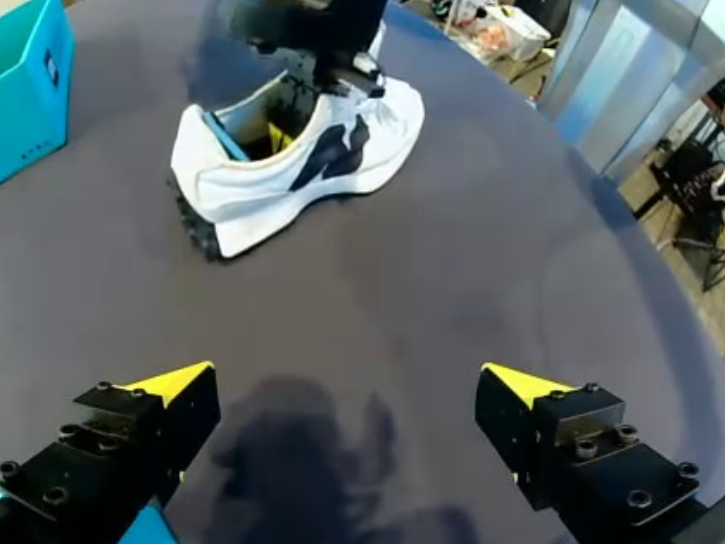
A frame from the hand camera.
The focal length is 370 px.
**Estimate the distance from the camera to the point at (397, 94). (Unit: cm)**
Close to 33.5 cm.

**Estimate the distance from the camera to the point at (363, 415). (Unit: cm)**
Close to 27.2 cm.

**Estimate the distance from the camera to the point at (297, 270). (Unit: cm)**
Close to 31.7 cm.

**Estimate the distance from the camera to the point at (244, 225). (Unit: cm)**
Close to 28.9 cm.

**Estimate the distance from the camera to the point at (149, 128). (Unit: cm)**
Close to 36.6 cm.

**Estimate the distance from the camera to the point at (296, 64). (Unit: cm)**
Close to 24.2 cm.

